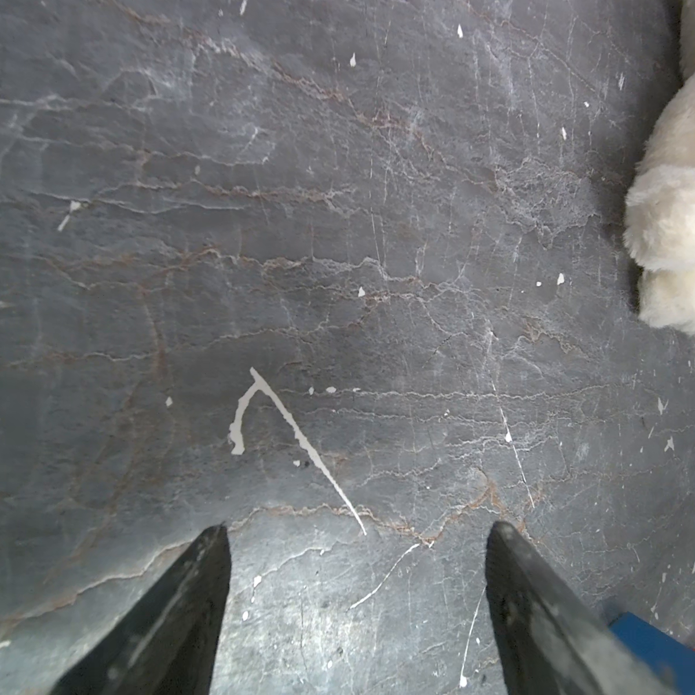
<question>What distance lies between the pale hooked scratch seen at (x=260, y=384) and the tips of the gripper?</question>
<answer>56 mm.</answer>
